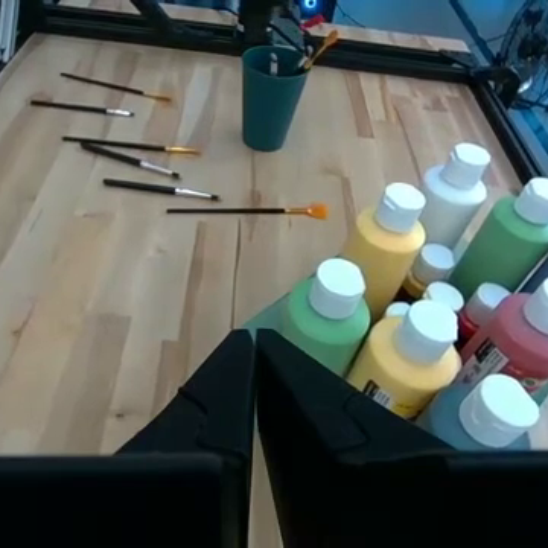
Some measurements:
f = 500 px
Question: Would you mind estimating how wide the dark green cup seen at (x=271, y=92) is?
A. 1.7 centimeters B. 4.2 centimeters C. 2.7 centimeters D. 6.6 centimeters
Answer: D

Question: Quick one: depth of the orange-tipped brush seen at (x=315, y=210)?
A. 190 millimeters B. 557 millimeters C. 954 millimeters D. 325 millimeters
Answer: B

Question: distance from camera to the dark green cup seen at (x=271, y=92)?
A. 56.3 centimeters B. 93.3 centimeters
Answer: A

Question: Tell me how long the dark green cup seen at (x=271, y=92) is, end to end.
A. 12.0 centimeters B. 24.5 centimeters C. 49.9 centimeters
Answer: A

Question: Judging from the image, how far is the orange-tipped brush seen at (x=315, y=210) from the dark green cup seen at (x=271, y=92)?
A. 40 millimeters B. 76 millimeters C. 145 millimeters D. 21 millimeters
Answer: C

